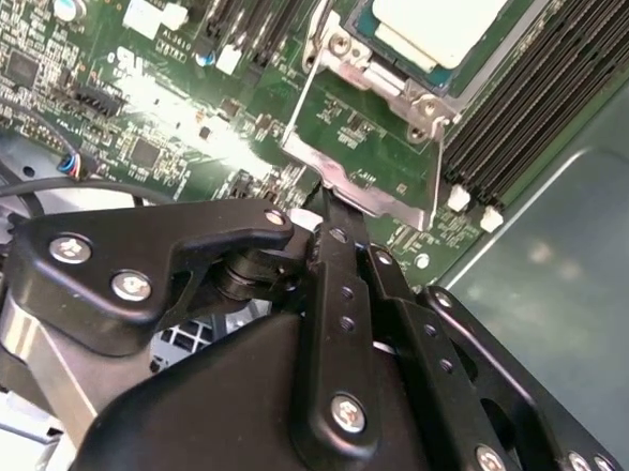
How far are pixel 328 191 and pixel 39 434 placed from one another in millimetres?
150

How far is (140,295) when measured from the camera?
6.8cm

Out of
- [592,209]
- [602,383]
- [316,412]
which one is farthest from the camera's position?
[602,383]

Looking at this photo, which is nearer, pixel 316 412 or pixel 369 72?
pixel 316 412

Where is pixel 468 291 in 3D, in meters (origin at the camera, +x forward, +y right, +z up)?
(0.213, 0.077, -0.028)

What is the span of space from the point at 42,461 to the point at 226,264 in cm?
14.2

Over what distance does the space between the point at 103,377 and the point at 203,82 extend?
14.5 cm

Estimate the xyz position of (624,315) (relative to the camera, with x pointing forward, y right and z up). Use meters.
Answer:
(0.244, 0.177, -0.046)

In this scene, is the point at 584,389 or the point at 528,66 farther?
the point at 584,389

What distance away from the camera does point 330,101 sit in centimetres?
18.4

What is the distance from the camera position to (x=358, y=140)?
193 millimetres

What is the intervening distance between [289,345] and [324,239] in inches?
1.72

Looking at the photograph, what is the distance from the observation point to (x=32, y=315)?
6.6 cm

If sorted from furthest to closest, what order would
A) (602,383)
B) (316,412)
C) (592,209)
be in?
(602,383)
(592,209)
(316,412)

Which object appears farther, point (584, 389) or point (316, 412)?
point (584, 389)

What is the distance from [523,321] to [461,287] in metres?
0.048

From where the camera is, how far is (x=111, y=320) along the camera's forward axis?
0.208 feet

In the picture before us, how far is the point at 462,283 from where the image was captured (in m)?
0.219

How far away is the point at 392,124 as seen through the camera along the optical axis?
0.190m

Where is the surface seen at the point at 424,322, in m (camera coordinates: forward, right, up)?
(0.097, 0.025, -0.020)

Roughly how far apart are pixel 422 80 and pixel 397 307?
11.4cm

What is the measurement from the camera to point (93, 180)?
0.189 metres

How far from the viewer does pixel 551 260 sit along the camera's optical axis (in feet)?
0.606
